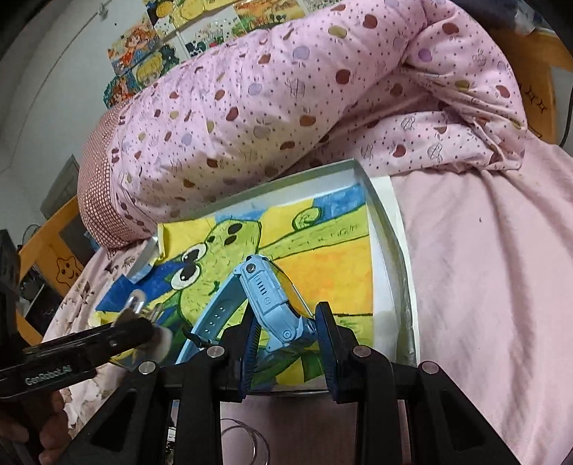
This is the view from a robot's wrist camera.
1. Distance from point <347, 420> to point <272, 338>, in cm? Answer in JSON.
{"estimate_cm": 7}
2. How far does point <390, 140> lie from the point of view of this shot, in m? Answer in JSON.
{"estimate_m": 0.27}
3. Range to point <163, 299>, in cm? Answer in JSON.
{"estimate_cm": 26}
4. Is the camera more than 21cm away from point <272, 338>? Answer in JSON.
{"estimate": false}
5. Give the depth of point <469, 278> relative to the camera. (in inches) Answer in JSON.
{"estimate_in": 5}
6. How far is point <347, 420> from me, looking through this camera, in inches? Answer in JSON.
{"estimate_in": 4}
